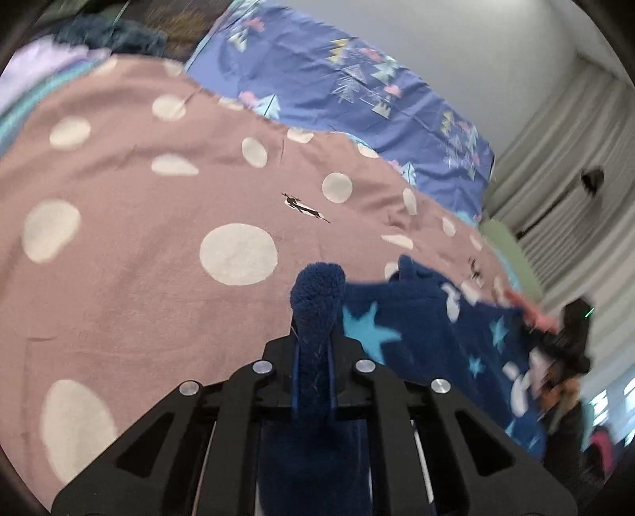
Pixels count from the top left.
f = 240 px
[INFO] the point at <131, 411> range from camera: 9cm
[INFO] the point at <241, 91> depth from viewpoint: 60cm
[INFO] range to the point at <257, 224>: 24cm
[INFO] the point at <514, 326> camera distance: 27cm
[INFO] camera depth of the point at <198, 232>: 19cm
[INFO] nearer item, the point at <299, 360> vs the point at <507, 129>: the point at <299, 360>
[INFO] 3D distance between the point at <257, 224> and the point at <198, 232>: 6cm
